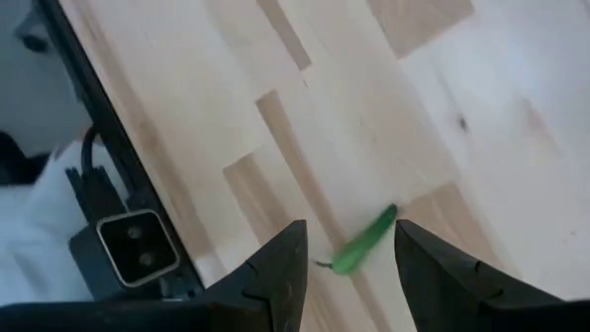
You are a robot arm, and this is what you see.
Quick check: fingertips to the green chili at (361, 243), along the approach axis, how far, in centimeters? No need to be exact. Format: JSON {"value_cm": 7}
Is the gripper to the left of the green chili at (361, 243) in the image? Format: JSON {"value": true}
